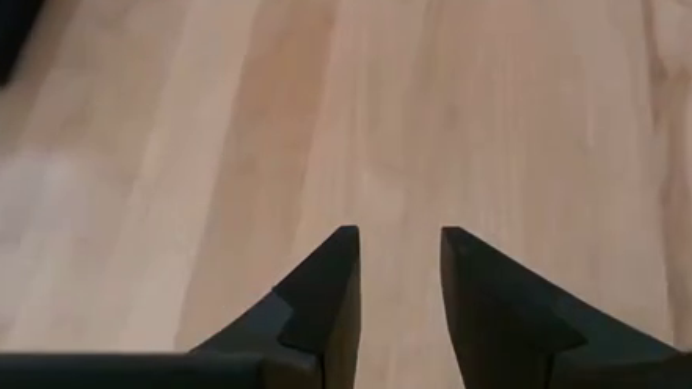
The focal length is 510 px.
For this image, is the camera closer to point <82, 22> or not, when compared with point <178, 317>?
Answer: nope
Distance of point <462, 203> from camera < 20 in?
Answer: yep
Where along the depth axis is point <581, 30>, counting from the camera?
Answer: 8.6 in
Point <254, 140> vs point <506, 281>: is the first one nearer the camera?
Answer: nope
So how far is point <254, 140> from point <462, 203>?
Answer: 4.2 in
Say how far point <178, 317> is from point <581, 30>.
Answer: 8.6 in
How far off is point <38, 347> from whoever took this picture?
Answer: 9.6 in
